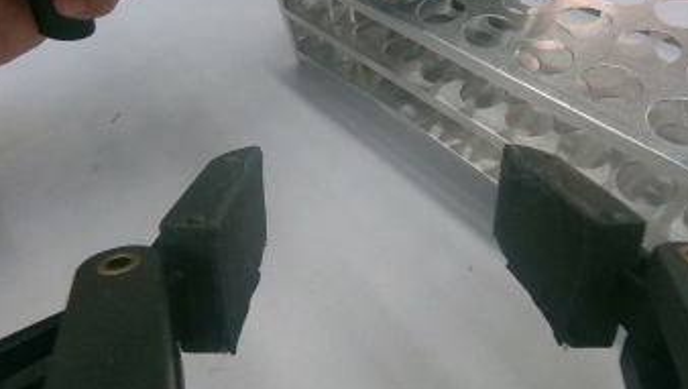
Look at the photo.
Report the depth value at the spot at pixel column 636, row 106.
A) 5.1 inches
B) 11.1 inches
A
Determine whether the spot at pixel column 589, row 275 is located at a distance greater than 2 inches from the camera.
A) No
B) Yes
B
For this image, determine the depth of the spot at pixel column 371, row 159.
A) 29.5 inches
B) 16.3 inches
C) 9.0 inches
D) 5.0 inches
C
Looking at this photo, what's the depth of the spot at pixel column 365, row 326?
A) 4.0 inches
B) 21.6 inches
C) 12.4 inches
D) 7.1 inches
D
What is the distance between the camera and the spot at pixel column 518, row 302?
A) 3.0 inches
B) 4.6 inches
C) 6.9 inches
C
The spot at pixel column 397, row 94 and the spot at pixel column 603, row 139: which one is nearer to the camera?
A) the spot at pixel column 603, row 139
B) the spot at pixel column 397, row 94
A
